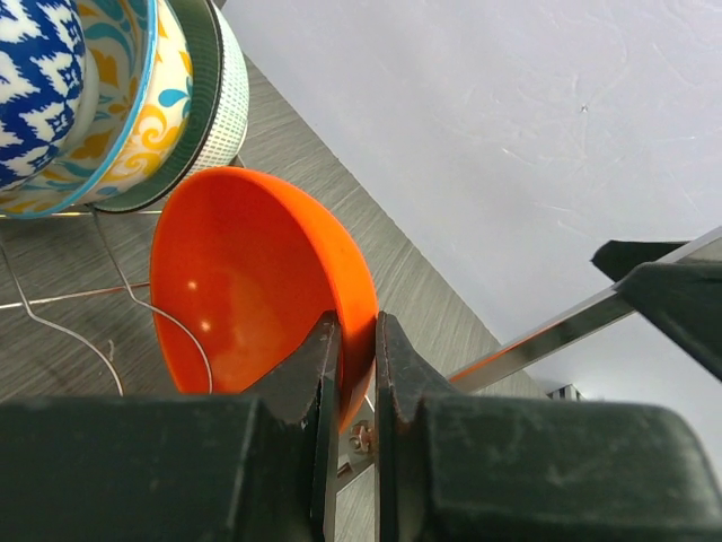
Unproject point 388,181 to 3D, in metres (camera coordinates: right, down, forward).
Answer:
(0.034, -0.113, 0.548)

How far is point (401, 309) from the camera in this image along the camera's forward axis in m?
0.413

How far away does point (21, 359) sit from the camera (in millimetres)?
192

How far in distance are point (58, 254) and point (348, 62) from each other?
0.385 meters

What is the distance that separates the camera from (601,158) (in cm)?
45.5

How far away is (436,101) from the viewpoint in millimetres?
487

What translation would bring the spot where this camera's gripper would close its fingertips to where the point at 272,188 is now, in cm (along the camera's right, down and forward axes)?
(-2.6, -4.4, -0.9)

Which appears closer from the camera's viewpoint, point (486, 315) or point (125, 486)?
point (125, 486)

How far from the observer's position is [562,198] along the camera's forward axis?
486 mm

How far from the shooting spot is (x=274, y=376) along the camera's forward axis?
3.55 inches

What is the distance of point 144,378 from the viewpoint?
8.78 inches

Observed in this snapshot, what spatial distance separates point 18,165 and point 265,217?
0.081 m

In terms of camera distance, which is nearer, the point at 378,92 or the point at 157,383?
the point at 157,383

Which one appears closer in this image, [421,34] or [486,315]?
[421,34]

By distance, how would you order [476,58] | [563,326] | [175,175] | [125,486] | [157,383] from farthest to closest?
[476,58], [157,383], [175,175], [563,326], [125,486]

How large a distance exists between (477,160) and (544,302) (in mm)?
195

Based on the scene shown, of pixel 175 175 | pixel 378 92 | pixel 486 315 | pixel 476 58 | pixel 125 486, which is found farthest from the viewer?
pixel 486 315

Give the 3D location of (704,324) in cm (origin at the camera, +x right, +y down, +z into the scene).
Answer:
(10.1, 1.5, 12.9)

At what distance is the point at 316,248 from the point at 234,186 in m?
0.048

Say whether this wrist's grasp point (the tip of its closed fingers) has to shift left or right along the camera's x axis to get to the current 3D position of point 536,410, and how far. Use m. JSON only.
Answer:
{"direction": "right", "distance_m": 0.016}

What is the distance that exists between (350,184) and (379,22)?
0.176 m

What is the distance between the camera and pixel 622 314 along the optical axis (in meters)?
0.152

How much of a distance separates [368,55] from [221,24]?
0.339 metres

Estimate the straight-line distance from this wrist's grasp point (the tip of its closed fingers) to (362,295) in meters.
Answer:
0.014

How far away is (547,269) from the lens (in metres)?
0.528

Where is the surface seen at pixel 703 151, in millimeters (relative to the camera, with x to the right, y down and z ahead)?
(330, -117, 423)

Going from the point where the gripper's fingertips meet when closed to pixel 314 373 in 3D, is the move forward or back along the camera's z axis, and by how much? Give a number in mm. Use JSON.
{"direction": "back", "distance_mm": 57}
